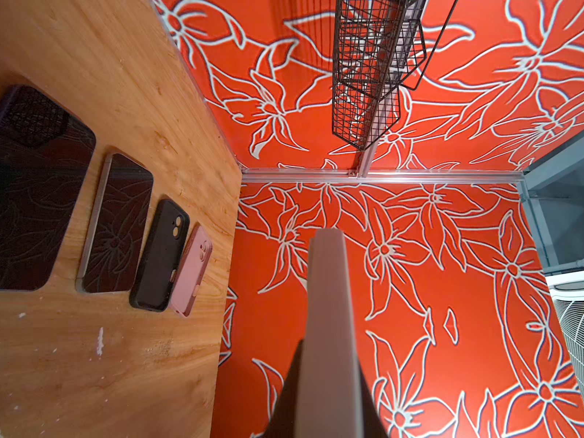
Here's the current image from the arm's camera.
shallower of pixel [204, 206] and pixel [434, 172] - Pixel [204, 206].
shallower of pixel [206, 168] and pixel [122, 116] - Pixel [122, 116].
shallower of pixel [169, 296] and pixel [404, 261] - Pixel [169, 296].
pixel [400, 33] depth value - 373 mm.
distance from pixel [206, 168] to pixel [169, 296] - 251 mm.
